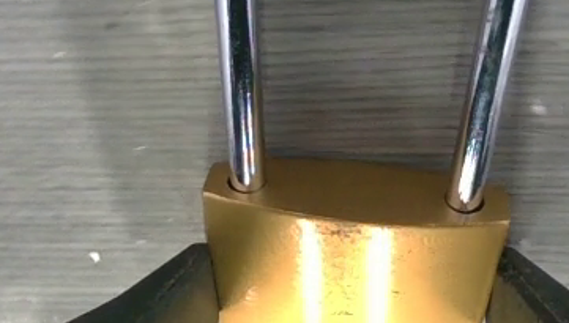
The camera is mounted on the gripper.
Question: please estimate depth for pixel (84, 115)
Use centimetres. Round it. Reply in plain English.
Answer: About 14 cm from the camera.

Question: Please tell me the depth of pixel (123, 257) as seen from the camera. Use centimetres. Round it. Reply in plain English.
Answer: The depth is 16 cm.

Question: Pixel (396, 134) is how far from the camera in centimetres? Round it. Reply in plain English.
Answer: Depth: 13 cm.

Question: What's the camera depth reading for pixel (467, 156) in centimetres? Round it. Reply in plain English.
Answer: Approximately 12 cm.

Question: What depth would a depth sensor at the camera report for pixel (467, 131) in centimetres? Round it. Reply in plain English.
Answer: Somewhere near 11 cm.

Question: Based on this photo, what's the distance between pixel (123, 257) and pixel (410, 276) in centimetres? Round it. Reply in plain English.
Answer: Roughly 7 cm.

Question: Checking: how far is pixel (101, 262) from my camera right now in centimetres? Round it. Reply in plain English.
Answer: Approximately 16 cm.

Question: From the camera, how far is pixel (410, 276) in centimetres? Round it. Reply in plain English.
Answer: Its depth is about 13 cm.

